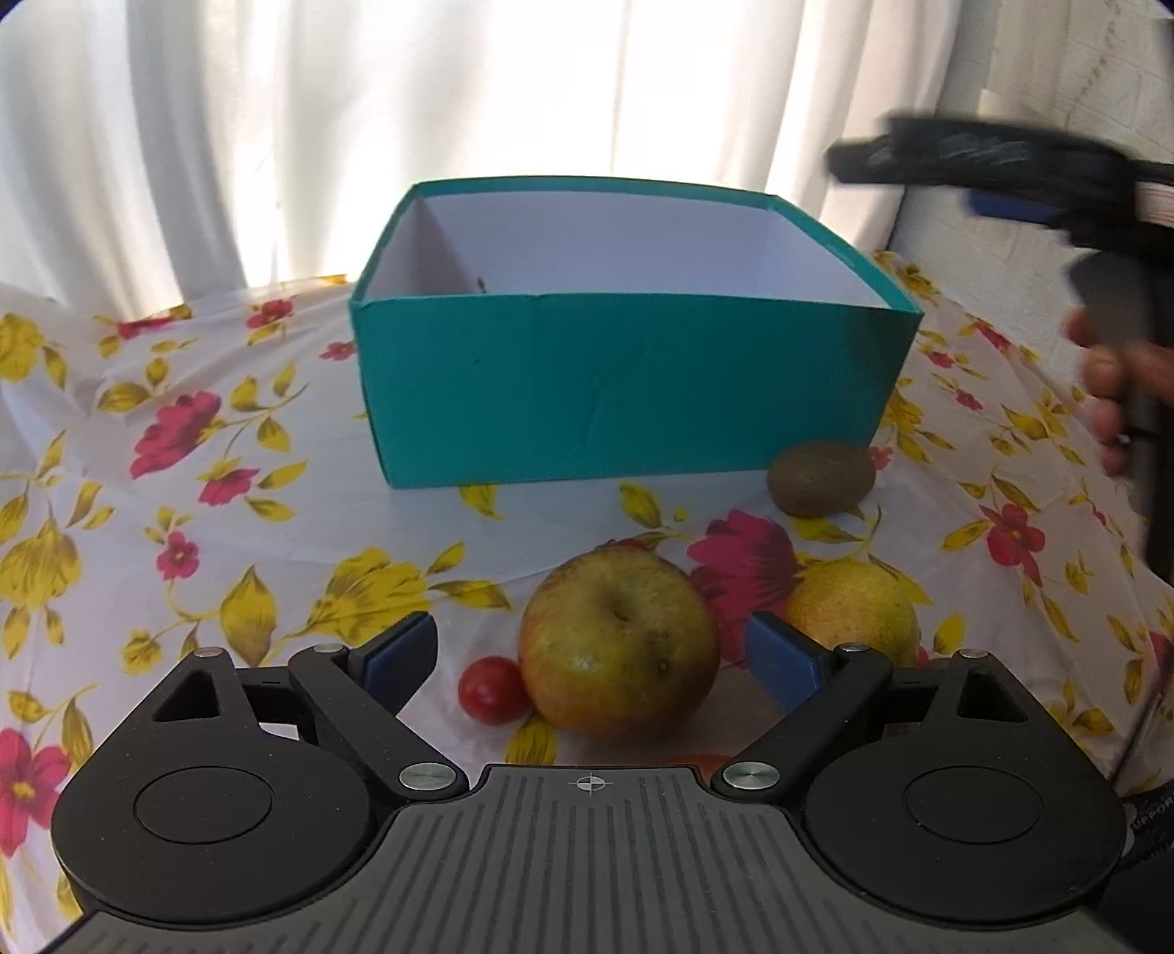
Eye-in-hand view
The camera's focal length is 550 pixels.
**Question:** I'm wondering whether the apple is less wide than 3 cm. Reply YES or NO.
**Answer:** NO.

**Question:** Quick one: the apple or the brown kiwi, which is farther out from the camera? Reply in plain English.
**Answer:** The brown kiwi is farther.

**Question:** Nearer to camera: the flowered cloth, or the curtain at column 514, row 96? Reply in plain English.
**Answer:** It's the flowered cloth.

**Question:** Is the yellow fruit or is the teal box the farther one from the camera? Reply in plain English.
**Answer:** Farther: the teal box

